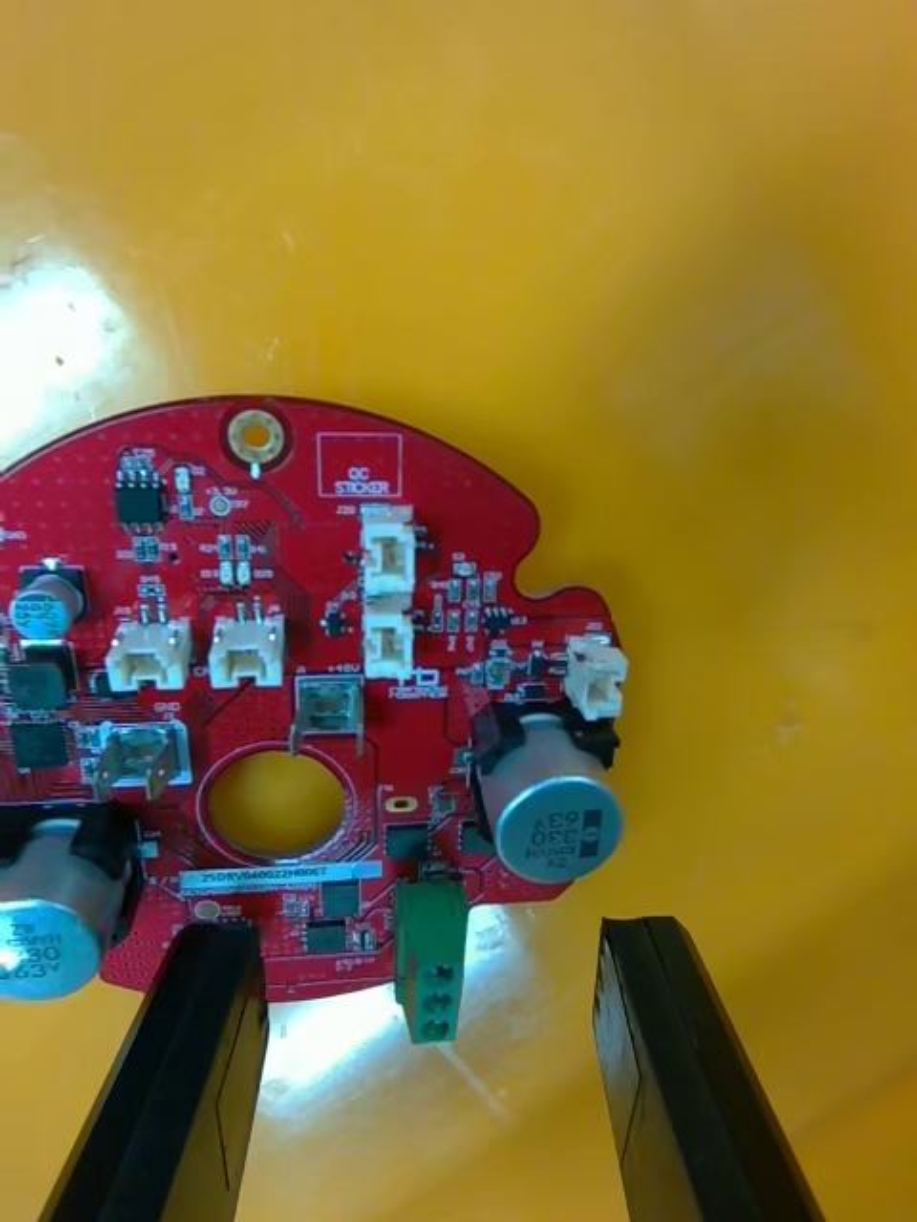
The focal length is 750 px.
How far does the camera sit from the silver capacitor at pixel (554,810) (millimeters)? About 87 millimeters
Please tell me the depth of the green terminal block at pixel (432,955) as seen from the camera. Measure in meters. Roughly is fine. About 0.10 meters
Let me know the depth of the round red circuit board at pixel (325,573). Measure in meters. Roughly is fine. About 0.09 meters
